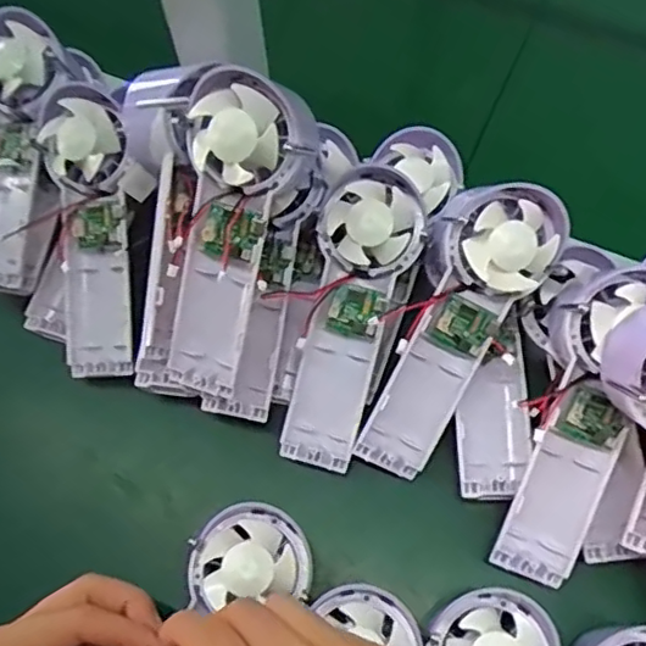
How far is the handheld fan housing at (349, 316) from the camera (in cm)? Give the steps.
Endpoints: (389, 167), (303, 462)
Physical size ≈ 18.2 cm
Size in the image = √((389 - 303)² + (462 - 167)²) = 307 px
Focal length ≈ 690 px
Depth = focal length · physical size / size in the image = 690 · 18.2 / 307 = 40.9 cm
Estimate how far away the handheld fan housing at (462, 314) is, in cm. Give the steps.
Endpoints: (531, 183), (356, 458)
Physical size ≈ 18.9 cm
Size in the image = √((531 - 356)² + (458 - 183)²) = 326 px
Depth = focal length · physical size / size in the image = 690 · 18.9 / 326 = 40.0 cm
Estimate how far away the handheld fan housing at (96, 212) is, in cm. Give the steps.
Endpoints: (85, 83), (125, 376)
Physical size ≈ 17.4 cm
Size in the image = √((125 - 85)² + (376 - 83)²) = 296 px
Depth = focal length · physical size / size in the image = 690 · 17.4 / 296 = 40.6 cm
